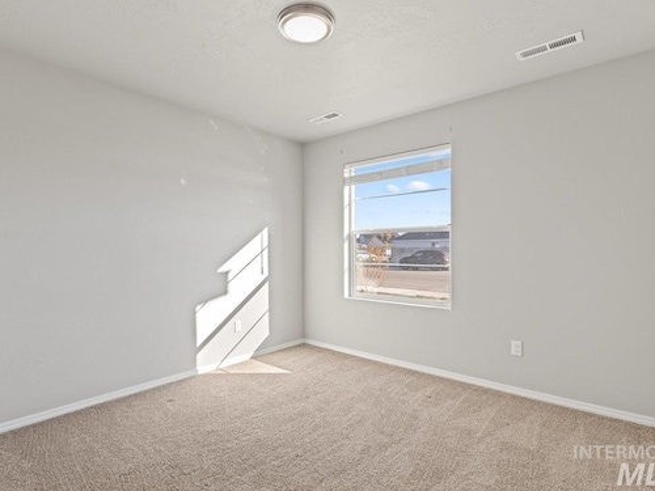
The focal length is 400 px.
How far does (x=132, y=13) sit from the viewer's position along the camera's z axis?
7.41 feet

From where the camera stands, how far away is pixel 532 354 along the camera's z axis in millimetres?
3273

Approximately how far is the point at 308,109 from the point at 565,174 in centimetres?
225

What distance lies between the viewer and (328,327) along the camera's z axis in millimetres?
4775

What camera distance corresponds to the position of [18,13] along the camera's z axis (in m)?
2.26

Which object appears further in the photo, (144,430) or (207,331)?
(207,331)

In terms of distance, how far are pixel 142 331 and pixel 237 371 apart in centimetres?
103

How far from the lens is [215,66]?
2908 millimetres

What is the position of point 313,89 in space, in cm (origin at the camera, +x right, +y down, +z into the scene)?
(-12, -131, 336)

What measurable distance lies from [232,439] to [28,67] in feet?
9.58

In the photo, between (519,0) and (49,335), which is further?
(49,335)

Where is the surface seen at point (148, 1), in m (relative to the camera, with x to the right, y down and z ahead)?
(-0.98, -1.33, 2.16)

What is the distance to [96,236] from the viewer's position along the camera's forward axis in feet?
10.2

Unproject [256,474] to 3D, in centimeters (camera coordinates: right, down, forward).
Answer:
(-39, 125, 217)

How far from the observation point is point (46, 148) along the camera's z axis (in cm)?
284

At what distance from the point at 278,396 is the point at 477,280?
1.99 m

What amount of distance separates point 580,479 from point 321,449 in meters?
1.40

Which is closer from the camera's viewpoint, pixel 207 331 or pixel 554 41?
pixel 554 41

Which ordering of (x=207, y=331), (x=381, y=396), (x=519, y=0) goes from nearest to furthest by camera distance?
1. (x=519, y=0)
2. (x=381, y=396)
3. (x=207, y=331)

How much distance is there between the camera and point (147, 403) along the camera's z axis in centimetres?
311

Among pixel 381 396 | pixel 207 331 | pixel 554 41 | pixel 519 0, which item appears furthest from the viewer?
pixel 207 331

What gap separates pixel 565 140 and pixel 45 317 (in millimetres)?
4062

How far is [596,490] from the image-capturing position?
206 centimetres
